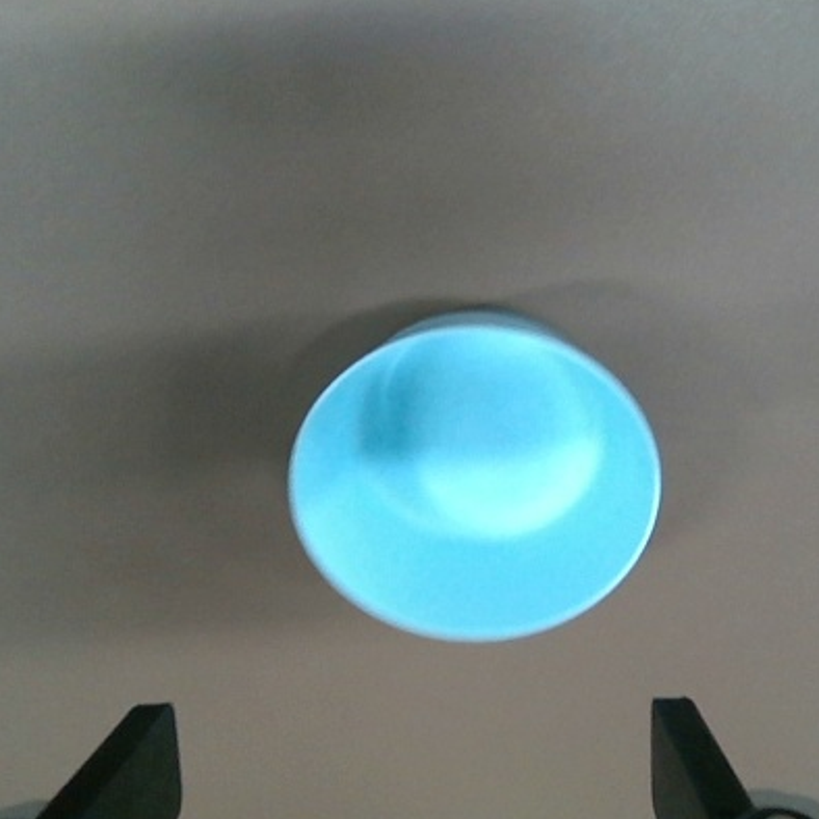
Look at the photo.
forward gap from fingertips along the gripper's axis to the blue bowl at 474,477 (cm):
14.3
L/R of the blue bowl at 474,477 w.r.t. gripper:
right
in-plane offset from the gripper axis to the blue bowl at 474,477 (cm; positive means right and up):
1.4, 2.3
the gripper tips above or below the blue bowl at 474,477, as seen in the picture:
below
